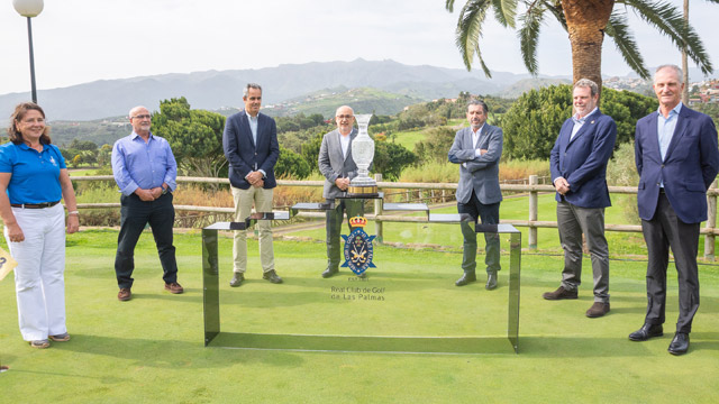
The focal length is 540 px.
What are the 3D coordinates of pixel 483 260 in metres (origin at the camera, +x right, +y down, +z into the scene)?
(0.85, 0.40, 3.67)

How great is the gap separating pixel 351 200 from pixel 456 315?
1098 mm

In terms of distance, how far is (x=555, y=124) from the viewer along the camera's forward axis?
3700cm

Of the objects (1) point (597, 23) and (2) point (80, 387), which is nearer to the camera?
(2) point (80, 387)

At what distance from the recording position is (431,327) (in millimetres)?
3834

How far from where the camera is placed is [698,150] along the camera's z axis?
12.3 feet

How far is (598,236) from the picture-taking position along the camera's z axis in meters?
4.60

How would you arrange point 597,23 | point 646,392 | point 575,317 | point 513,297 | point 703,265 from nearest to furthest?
point 646,392
point 513,297
point 575,317
point 703,265
point 597,23

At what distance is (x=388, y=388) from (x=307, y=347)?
0.87 metres

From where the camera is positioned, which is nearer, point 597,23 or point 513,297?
point 513,297

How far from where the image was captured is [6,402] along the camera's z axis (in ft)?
9.58

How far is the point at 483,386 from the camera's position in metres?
3.11

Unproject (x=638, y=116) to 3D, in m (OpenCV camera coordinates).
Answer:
(21.18, -6.52, 40.81)

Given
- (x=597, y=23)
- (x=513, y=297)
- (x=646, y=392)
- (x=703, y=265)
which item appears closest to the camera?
(x=646, y=392)

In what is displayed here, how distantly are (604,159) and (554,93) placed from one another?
37.6 m

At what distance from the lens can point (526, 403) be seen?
9.46 ft

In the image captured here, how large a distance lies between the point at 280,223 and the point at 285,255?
9.9 inches

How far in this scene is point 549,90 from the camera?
1572 inches

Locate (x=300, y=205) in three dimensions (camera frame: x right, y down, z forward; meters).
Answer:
(-0.45, 0.03, 4.13)

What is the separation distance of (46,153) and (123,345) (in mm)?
1484

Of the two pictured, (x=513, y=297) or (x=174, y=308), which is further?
(x=174, y=308)

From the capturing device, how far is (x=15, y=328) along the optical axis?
4227 millimetres

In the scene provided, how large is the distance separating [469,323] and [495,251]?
56 centimetres
